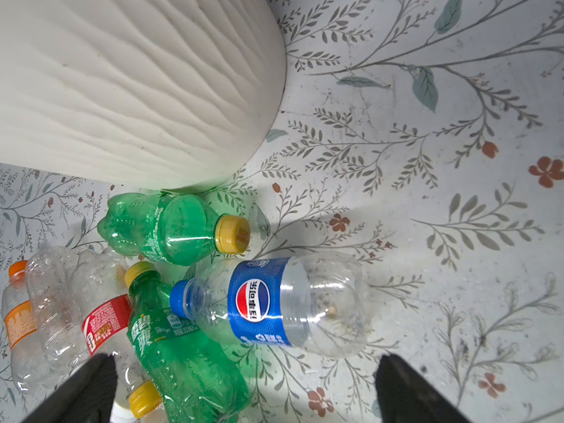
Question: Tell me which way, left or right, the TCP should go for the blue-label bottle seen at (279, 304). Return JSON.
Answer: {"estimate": "right"}

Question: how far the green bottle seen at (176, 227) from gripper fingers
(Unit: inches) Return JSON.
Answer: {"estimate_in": 7.0}

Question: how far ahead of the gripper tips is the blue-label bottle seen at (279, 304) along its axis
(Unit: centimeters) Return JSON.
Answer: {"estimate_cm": 8.3}

